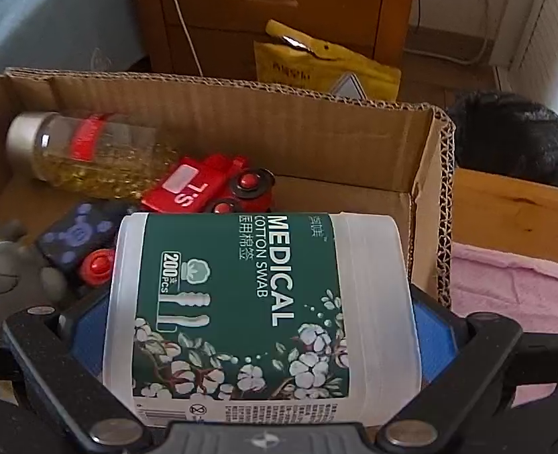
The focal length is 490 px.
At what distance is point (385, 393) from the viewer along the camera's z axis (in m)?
0.108

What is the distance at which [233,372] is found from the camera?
10.8 centimetres

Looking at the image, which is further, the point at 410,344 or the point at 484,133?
the point at 484,133

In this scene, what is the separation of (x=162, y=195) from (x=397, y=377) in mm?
158

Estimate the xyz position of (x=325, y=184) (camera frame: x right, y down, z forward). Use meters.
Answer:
(0.025, -0.023, 0.269)

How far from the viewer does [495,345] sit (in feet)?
0.262

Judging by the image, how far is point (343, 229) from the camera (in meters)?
0.127

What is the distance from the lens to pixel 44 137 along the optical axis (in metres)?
0.240

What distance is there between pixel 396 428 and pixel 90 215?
19.8cm

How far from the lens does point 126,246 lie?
0.388 ft

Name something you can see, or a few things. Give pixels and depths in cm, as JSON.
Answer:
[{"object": "capsule bottle", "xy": [94, 154], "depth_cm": 23.3}, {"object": "cotton swab tub", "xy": [259, 315], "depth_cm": 11.4}, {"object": "cardboard box", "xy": [229, 107], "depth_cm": 23.8}, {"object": "red toy train", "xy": [208, 188], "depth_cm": 23.4}, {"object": "yellow bag", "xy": [322, 70], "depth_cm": 76.8}, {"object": "black bin", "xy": [517, 134], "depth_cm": 72.8}]

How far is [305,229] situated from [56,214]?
0.188m

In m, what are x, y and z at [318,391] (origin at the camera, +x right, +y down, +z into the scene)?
(0.009, 0.037, 0.108)

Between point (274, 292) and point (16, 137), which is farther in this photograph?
point (16, 137)

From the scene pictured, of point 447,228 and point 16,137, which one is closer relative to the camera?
point 447,228

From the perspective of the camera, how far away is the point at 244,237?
124mm

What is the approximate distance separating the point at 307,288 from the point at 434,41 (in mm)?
1203

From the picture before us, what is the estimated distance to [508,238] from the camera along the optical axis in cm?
26.4
